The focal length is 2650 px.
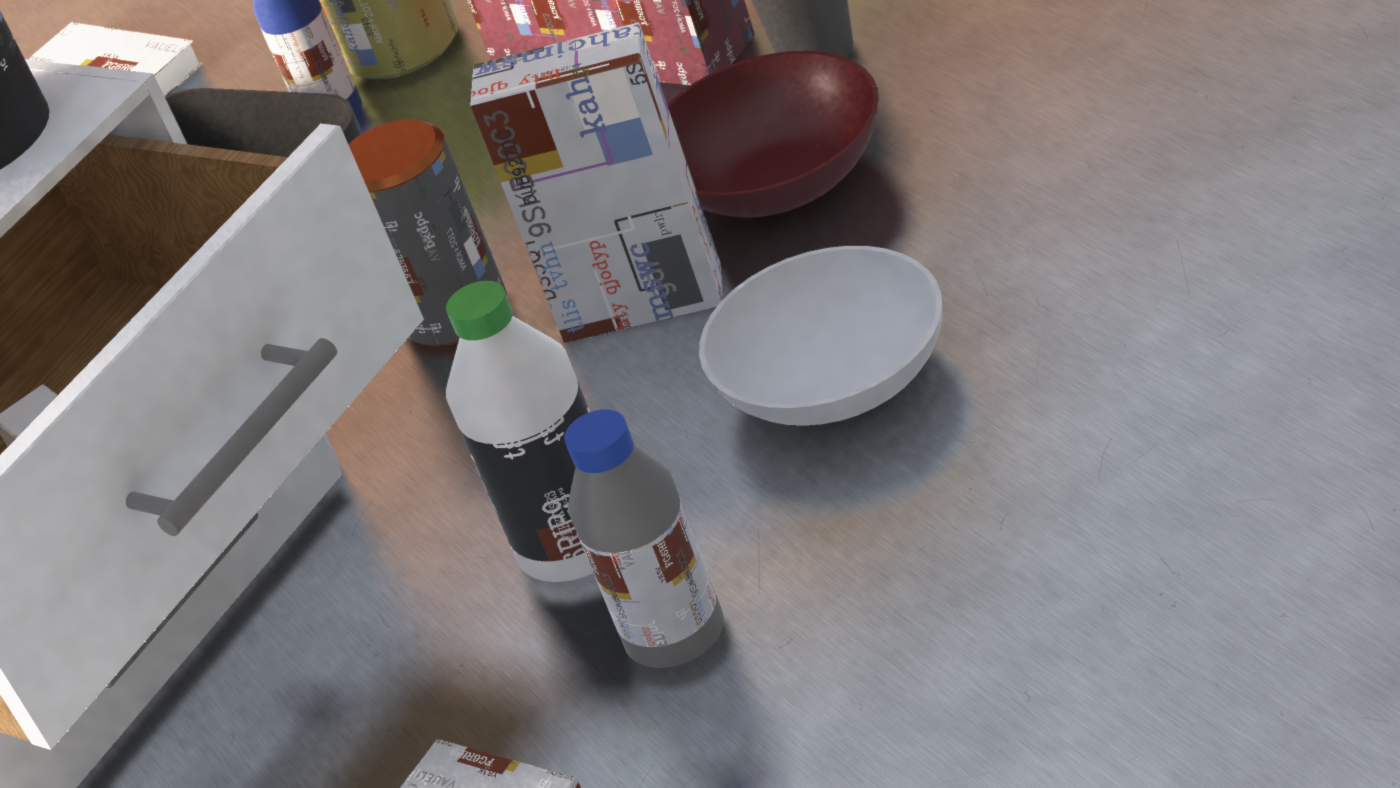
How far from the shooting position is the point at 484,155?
5.590 feet

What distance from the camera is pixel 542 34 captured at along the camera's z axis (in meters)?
1.74

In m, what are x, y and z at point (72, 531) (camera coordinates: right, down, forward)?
(-0.272, 0.060, 1.150)

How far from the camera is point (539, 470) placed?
1321mm

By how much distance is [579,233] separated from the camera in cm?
147.7

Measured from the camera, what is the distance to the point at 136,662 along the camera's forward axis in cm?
135.9

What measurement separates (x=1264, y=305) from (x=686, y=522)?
0.34m

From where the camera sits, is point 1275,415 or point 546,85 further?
point 546,85

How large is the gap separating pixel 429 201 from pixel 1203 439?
458 mm

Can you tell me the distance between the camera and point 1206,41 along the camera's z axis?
158.1 cm

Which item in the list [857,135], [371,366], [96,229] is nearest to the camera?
[371,366]

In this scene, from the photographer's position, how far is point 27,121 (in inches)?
51.19

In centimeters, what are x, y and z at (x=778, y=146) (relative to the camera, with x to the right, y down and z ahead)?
(4.8, -15.0, 161.2)

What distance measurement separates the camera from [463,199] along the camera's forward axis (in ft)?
4.98

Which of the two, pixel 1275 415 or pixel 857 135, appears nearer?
pixel 1275 415

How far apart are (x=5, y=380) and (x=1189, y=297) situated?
2.049 ft

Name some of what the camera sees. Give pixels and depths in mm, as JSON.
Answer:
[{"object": "bowl", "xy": [823, 334], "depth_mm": 1460}, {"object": "box", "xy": [598, 182], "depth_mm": 1455}]

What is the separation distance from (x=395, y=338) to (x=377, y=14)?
1.691ft
